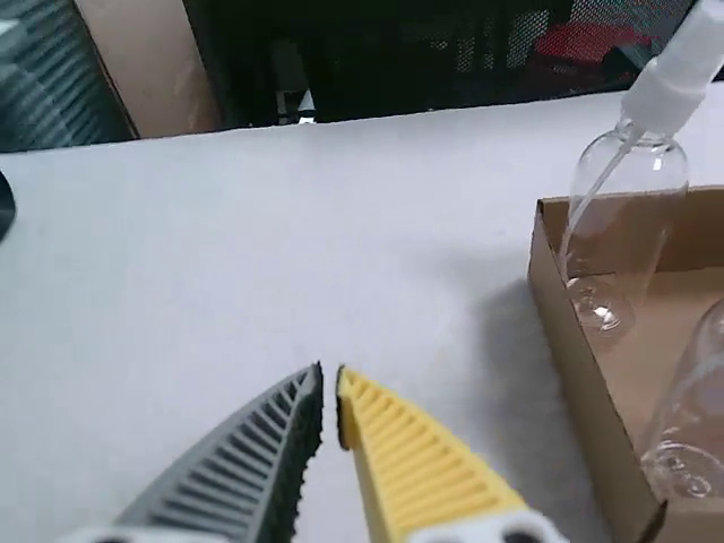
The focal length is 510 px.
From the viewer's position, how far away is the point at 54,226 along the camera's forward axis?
0.308m

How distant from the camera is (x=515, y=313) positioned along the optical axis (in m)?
0.234

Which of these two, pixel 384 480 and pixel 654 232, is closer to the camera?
pixel 384 480

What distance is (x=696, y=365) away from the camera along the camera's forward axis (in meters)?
0.131

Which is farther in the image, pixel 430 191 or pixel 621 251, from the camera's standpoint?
pixel 430 191

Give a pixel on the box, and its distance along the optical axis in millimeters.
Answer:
[577, 339], 179 millimeters

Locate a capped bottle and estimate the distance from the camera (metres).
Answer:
(622, 192), 0.179 metres

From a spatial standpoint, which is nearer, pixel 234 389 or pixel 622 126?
pixel 622 126

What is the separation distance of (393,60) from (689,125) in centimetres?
26.5

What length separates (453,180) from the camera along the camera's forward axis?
300 mm

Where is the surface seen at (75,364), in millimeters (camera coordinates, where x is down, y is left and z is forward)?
(46, 129, 241)

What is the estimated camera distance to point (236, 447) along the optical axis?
3.75 inches

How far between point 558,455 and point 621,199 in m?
0.095

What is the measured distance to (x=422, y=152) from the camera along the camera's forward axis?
319 mm

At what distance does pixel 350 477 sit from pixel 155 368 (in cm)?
10.4

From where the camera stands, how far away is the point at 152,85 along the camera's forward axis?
2.122 feet

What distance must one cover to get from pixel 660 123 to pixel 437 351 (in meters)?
0.119

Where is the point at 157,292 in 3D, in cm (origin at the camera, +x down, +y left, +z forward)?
(1.3, 10.0, 26.6)

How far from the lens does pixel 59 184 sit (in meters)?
0.336
